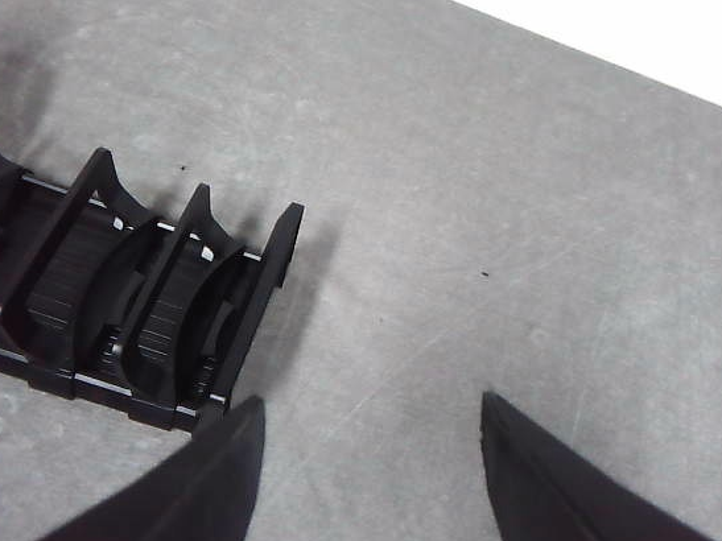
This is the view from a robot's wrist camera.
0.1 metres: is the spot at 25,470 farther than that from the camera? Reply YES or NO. YES.
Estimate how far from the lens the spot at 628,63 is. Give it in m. About 0.583 metres.
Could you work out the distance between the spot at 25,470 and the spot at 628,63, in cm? About 59.7 centimetres.
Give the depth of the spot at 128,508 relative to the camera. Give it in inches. About 3.2 inches.
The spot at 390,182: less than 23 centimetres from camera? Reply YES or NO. NO.
